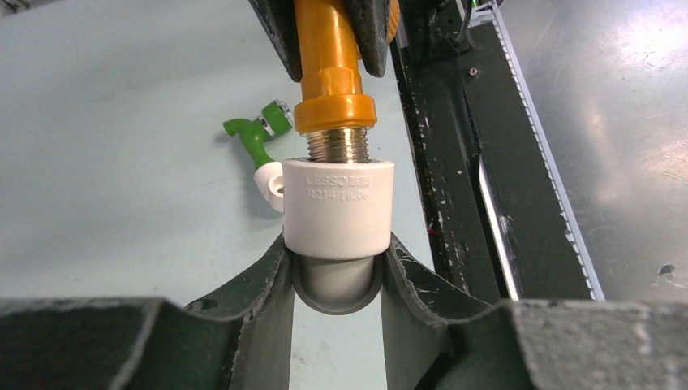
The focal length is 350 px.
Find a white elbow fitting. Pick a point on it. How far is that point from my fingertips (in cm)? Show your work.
Where the fingertips would meet: pixel (340, 237), depth: about 14.9 cm
White elbow fitting: pixel (337, 194), depth: about 11.2 cm
Forward = object depth - fingertip depth = 11.2 - 14.9 = -3.7 cm
Right of the fingertips: about 0.0 cm
Down from the fingertips: about -1.8 cm
Straight-line distance = sqrt(forward^2 + right^2 + down^2) = sqrt((-3.7)^2 + 0.0^2 + (-1.8)^2) = 4.1 cm
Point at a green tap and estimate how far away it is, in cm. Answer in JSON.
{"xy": [259, 130], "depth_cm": 41.9}
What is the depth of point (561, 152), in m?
0.365
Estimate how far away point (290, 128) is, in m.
0.446
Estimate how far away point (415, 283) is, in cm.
9.1
